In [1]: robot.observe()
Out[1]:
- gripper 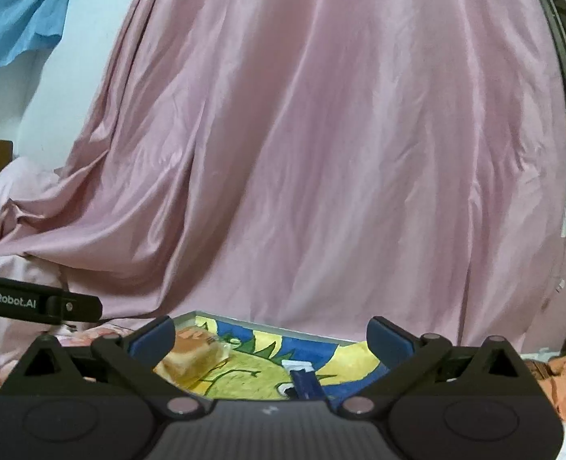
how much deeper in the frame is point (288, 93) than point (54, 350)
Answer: Approx. 21.0 inches
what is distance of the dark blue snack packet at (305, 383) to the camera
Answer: Approx. 13.6 inches
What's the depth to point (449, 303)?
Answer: Approx. 20.9 inches
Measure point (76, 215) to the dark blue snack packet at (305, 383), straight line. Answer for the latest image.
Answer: Approx. 23.1 inches
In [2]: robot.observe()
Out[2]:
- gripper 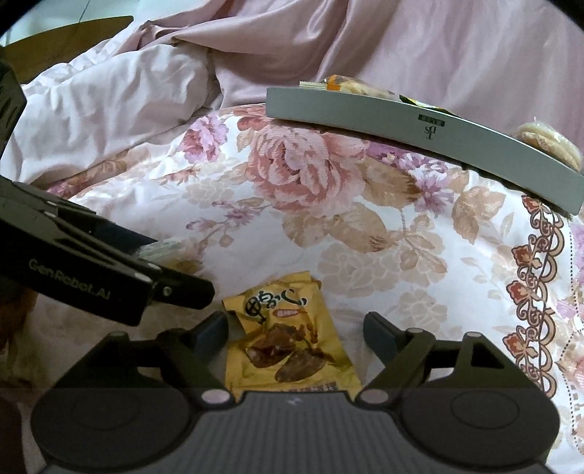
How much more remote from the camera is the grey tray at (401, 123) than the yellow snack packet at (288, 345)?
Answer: Approx. 3.4 inches
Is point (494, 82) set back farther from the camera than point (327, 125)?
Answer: Yes
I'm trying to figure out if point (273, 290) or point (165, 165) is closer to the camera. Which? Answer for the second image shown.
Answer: Point (273, 290)
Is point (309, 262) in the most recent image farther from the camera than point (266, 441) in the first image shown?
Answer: Yes
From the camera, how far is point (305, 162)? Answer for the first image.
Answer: Approx. 22.2 inches
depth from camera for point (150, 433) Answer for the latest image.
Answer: Approx. 1.5 inches
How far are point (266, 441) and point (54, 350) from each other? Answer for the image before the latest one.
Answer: Approx. 2.6 inches
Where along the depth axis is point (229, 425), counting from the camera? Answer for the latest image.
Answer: Approx. 1.8 inches
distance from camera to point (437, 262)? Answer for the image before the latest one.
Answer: Approx. 20.2 inches
